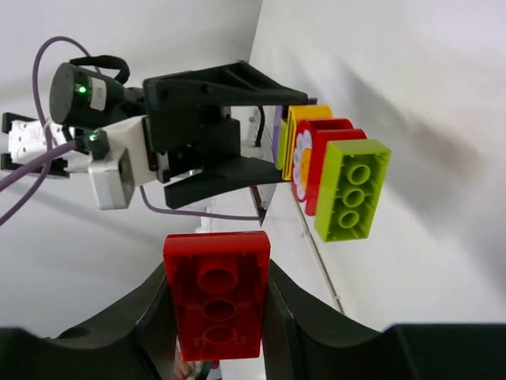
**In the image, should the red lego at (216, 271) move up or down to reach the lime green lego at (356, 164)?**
up

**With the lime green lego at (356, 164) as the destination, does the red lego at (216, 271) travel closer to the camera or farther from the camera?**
farther

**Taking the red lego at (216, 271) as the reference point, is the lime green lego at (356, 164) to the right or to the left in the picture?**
right

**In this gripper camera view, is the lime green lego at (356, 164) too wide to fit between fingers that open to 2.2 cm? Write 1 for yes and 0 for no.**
1

